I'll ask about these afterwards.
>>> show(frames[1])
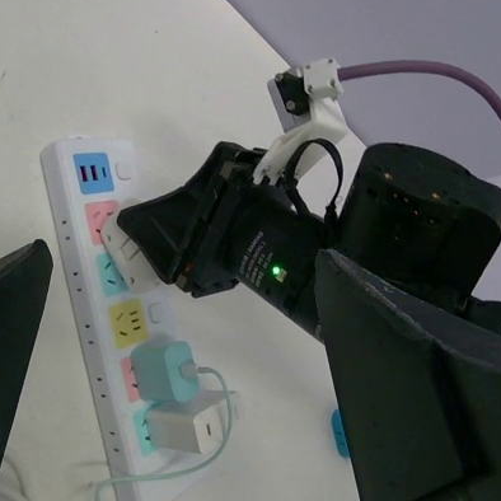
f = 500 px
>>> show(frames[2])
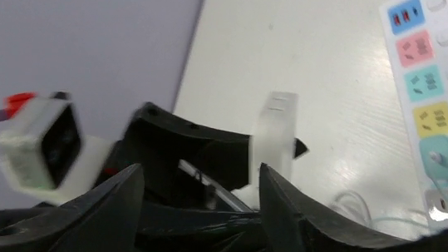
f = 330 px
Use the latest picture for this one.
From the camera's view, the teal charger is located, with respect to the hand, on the right.
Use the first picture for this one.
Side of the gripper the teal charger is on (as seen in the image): left
